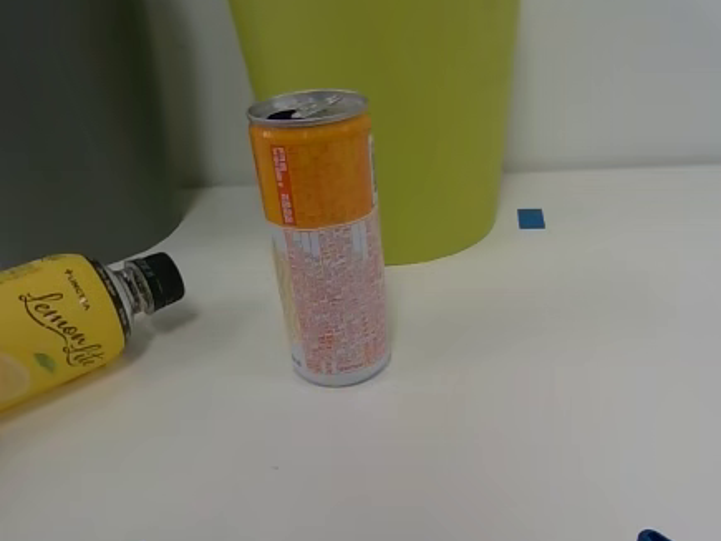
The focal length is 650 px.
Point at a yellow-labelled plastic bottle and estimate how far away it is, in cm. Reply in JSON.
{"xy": [75, 321], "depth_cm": 32.4}
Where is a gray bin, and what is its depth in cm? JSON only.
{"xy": [75, 60], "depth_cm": 40.6}
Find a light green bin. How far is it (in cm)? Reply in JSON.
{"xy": [380, 19], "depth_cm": 34.5}
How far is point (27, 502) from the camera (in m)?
0.279
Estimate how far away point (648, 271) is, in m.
0.412
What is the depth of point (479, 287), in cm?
40.9
